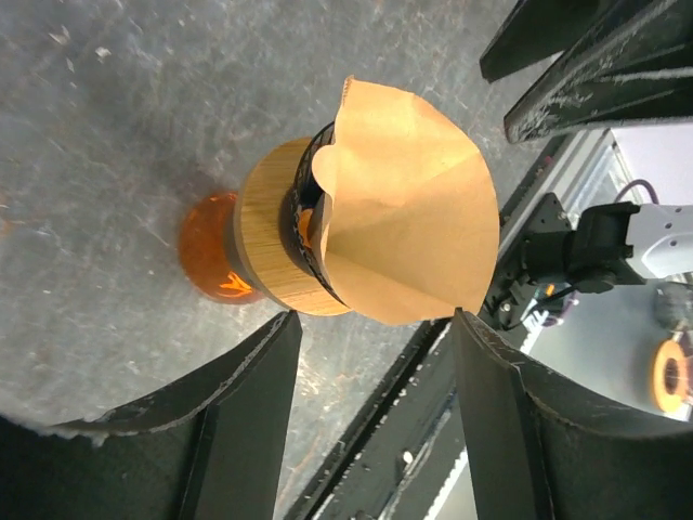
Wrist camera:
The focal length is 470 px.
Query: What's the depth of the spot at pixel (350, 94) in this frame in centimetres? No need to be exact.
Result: Around 18cm
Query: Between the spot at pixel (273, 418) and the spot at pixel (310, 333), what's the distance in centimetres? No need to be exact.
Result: Around 30cm
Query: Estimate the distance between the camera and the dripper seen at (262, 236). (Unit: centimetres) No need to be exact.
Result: Around 24cm
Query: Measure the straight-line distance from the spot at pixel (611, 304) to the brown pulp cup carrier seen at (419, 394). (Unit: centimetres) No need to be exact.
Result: I can't spot any brown pulp cup carrier.
